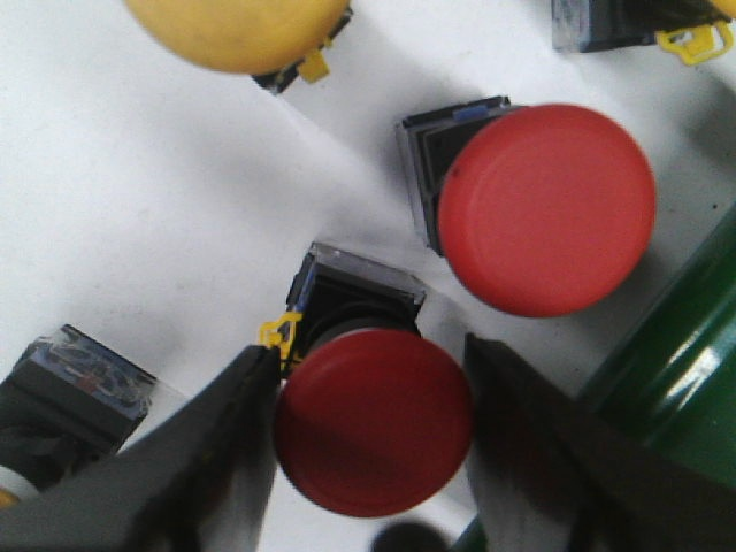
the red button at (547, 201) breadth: 38 millimeters
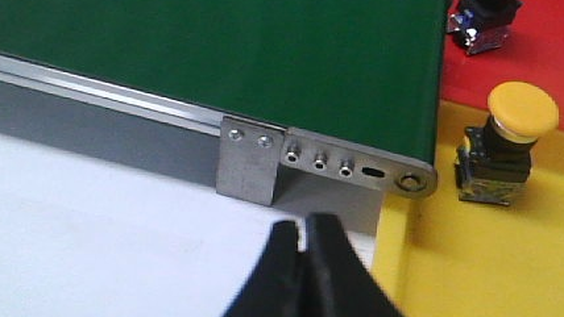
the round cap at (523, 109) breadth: 35 millimeters
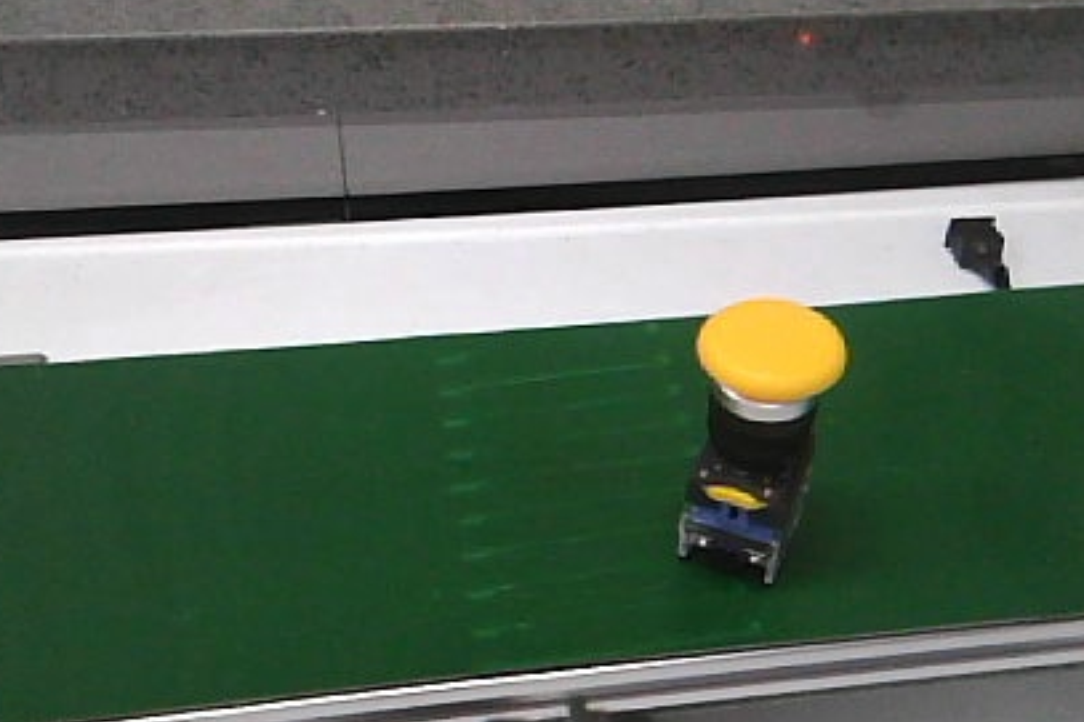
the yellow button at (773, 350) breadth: 37 millimeters
